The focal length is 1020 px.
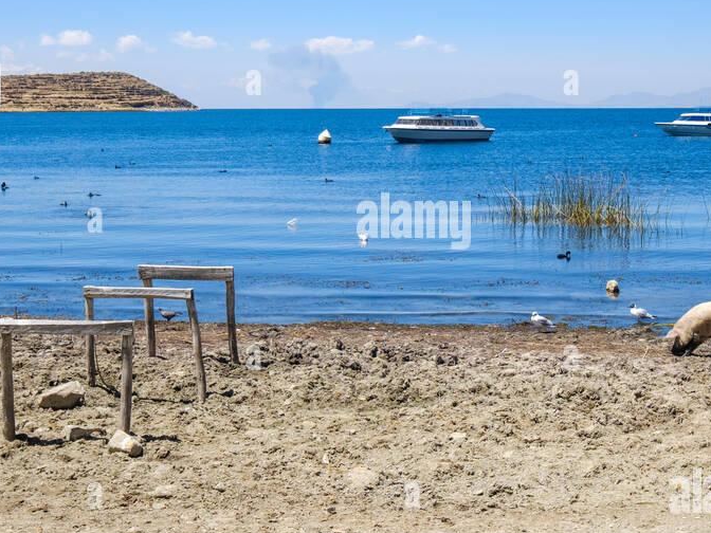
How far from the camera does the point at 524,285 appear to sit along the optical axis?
26.8 m

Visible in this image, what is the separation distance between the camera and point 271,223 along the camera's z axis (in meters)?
43.9

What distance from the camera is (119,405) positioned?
13313 mm

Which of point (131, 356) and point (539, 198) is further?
point (539, 198)

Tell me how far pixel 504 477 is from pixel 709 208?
1569 inches

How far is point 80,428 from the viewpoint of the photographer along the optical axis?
39.8 feet

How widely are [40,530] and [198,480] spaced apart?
5.71 feet

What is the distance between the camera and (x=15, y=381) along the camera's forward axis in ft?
47.4

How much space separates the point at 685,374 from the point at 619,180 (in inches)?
2173

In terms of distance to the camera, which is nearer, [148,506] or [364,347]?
[148,506]

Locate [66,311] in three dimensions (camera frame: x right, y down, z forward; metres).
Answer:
(-6.38, 1.00, 23.06)

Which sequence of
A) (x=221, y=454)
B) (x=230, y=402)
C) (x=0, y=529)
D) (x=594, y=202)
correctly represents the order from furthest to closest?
(x=594, y=202) > (x=230, y=402) > (x=221, y=454) > (x=0, y=529)

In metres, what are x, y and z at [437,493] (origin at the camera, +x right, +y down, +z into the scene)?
(0.83, 2.28, 10.26)

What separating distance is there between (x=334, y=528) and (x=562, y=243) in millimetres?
26518

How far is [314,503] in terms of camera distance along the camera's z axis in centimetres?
1008

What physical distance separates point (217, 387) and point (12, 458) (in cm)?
332

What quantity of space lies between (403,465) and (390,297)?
14.3 m

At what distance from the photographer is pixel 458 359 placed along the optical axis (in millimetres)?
16254

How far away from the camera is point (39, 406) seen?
43.1ft

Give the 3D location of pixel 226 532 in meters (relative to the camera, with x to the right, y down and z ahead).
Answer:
(-1.16, 2.42, 9.39)

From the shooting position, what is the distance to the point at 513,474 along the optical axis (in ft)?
35.2

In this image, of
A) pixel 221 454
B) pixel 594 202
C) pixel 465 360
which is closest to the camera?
pixel 221 454

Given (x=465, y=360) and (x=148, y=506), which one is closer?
(x=148, y=506)
